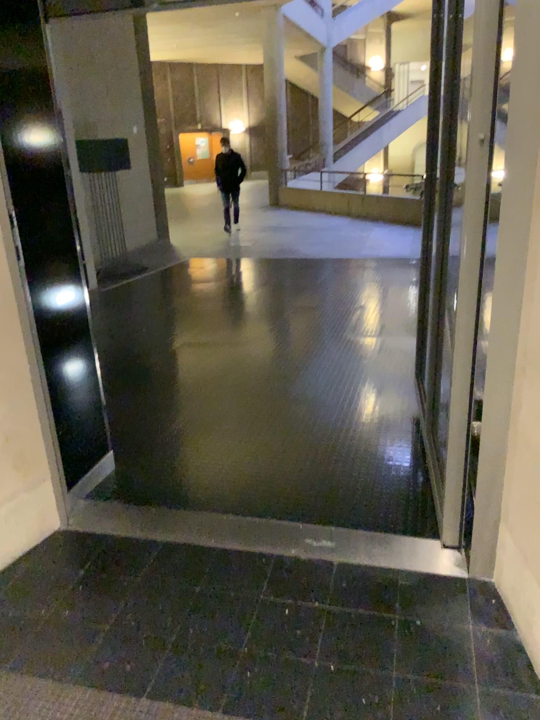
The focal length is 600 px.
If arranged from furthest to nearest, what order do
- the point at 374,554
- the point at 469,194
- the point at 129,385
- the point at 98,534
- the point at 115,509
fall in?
the point at 129,385 > the point at 115,509 > the point at 98,534 > the point at 374,554 > the point at 469,194

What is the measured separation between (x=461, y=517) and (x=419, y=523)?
239 mm

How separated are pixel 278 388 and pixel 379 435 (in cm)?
74

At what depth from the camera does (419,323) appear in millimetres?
2453

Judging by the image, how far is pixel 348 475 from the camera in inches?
96.3

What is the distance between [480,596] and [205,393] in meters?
1.91

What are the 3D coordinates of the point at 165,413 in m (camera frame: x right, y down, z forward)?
(-0.54, 0.32, 3.11)

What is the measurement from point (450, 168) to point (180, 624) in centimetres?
178

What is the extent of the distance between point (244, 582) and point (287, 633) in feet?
0.80

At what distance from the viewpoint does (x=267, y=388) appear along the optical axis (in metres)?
3.33

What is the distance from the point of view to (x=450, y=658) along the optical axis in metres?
1.54

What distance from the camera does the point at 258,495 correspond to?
91.7 inches

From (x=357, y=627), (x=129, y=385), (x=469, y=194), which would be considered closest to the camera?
(x=469, y=194)

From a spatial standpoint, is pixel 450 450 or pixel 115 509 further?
pixel 115 509

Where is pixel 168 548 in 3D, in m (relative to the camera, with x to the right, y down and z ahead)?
(-0.34, 0.66, 2.01)

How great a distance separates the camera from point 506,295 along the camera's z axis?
1.48m

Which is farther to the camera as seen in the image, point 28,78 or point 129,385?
point 129,385

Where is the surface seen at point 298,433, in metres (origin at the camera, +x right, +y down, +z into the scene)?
(0.14, 0.39, 2.83)

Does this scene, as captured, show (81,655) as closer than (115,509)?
Yes

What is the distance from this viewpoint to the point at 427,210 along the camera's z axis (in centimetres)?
227

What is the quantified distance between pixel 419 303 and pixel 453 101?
761 mm

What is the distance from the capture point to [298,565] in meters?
1.90

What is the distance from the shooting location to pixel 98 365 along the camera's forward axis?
248 cm
